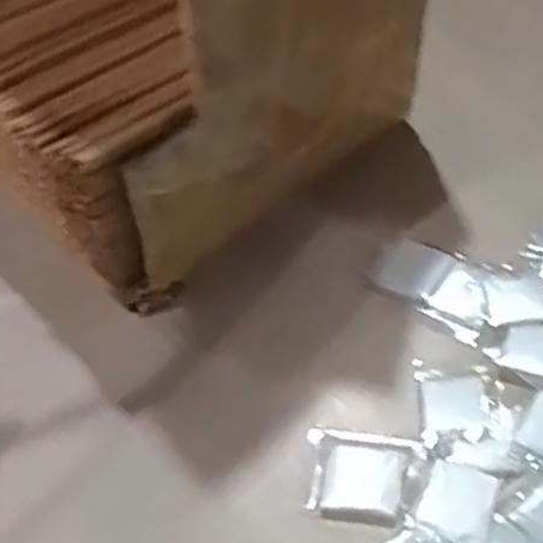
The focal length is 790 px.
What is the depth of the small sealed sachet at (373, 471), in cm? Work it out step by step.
Endpoints: (313, 473), (418, 473)
Actual size ≈ 5.8 cm
Size in the image = 418 - 313 = 105 px
Depth = focal length × actual size / size in the image = 790 × 5.8 / 105 = 43.6 cm
